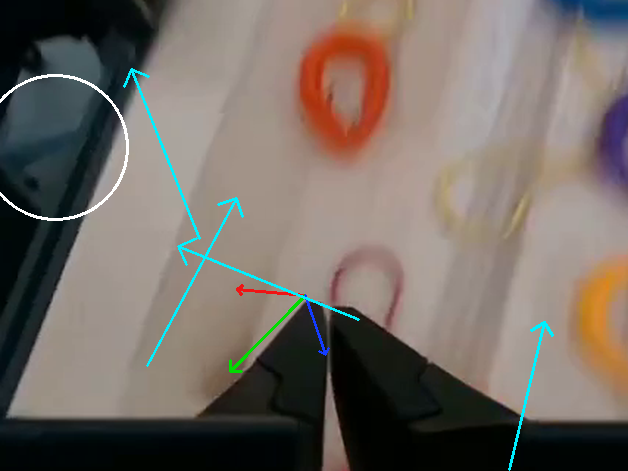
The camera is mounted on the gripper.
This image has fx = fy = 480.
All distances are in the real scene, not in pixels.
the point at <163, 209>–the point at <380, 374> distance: 16.1 centimeters.
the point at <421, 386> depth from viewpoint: 6.5 centimeters.
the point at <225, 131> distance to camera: 21.3 centimeters.
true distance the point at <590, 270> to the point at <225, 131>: 16.3 centimeters.
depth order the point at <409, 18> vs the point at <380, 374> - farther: The point at <409, 18>.
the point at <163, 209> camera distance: 20.7 centimeters.
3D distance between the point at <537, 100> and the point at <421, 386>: 18.6 centimeters.
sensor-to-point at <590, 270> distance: 19.7 centimeters.
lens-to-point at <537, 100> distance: 21.3 centimeters.
